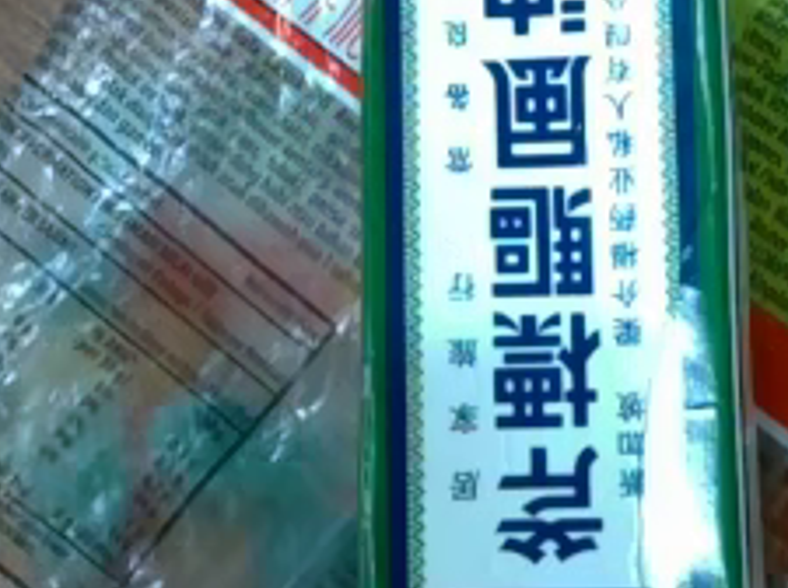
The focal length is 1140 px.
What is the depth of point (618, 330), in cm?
9.4
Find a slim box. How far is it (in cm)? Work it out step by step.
Position in the image: (562, 547)
Edges: (370, 376), (741, 362)
Size in pixels = √((741 − 370)² + (376 − 362)²) = 371 px
Actual size ≈ 3.1 cm
Distance = focal length × actual size ÷ size in pixels = 1140 × 3.1 ÷ 371 = 9.5 cm
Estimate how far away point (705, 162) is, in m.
0.094
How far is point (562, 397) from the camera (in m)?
0.094
